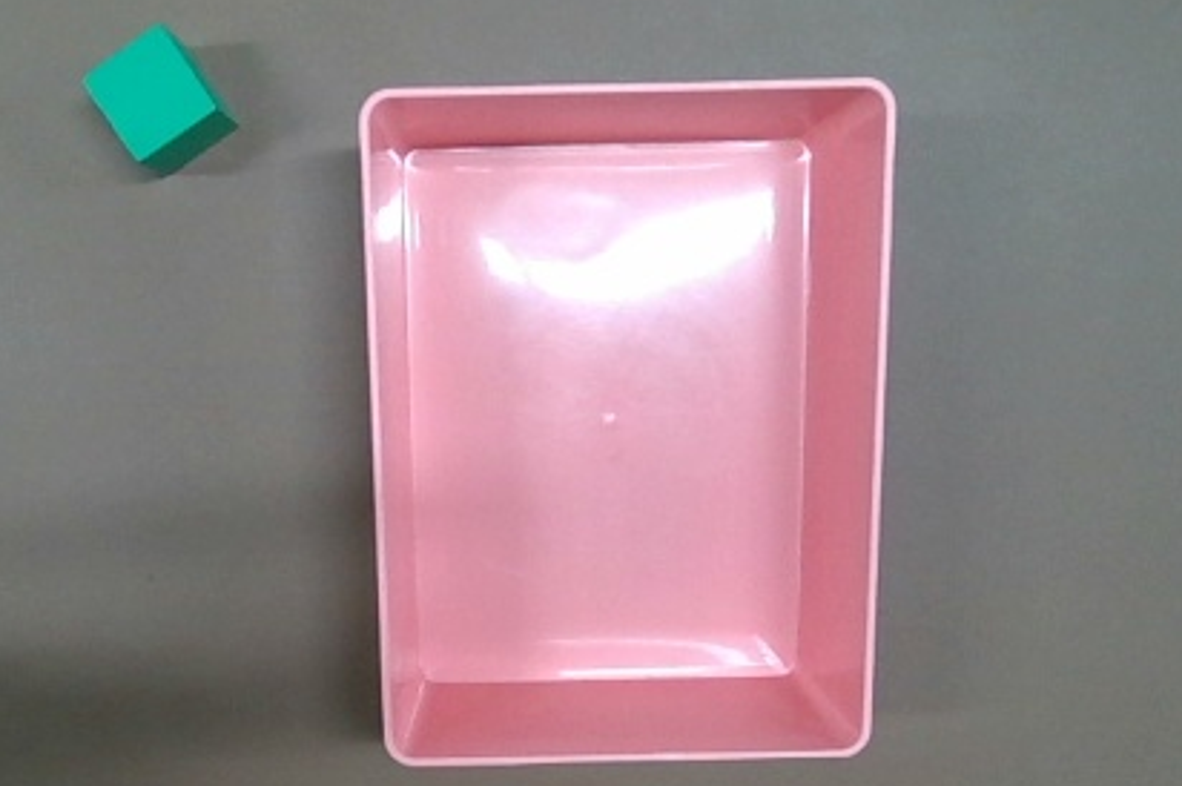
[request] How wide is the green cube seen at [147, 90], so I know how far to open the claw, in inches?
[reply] approx. 2.1in
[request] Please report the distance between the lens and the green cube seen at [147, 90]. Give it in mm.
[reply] approx. 544mm
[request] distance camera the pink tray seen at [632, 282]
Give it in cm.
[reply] approx. 60.8cm
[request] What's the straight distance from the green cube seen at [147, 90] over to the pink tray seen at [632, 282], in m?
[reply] approx. 0.267m
